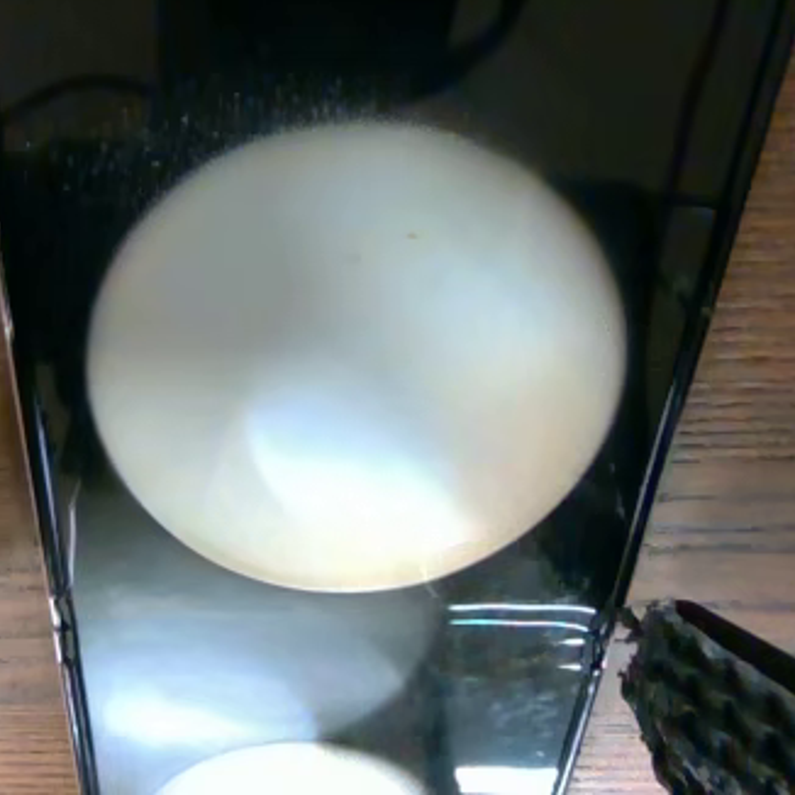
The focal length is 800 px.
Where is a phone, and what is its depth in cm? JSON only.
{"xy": [566, 37], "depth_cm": 7.1}
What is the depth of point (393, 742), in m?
0.115
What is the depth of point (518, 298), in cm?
8.1
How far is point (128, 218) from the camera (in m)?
0.078
